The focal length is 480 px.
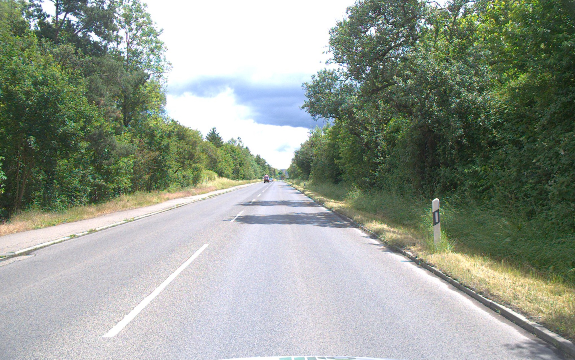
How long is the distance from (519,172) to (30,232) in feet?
48.0

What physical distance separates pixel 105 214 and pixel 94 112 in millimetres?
5463

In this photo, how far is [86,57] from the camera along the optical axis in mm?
22444

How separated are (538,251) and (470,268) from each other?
2.12 m

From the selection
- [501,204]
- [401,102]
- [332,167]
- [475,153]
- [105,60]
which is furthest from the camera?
[332,167]

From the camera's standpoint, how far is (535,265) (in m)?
8.71

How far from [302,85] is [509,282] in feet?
87.4

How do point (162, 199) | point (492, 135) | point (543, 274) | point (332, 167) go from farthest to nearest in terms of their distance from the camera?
1. point (332, 167)
2. point (162, 199)
3. point (492, 135)
4. point (543, 274)

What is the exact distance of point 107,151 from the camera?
2739 centimetres

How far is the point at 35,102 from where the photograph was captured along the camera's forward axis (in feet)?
61.6

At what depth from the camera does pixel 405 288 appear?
687 cm

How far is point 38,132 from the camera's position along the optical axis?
59.1 feet

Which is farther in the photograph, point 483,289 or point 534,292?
point 483,289

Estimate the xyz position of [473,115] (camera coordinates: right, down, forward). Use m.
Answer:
(5.94, -1.94, 15.84)

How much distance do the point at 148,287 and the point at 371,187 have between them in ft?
80.4

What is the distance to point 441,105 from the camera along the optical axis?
16855mm

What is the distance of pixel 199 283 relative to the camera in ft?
23.0

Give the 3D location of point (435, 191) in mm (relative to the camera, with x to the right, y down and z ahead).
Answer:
(5806, 549, 19555)

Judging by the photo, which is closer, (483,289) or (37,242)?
(483,289)

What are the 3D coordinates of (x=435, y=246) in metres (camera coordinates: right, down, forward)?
(2.77, 1.27, 9.32)

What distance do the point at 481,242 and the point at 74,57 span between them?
18353 millimetres

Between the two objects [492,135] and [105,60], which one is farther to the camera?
[105,60]

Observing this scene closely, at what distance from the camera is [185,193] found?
42250 mm
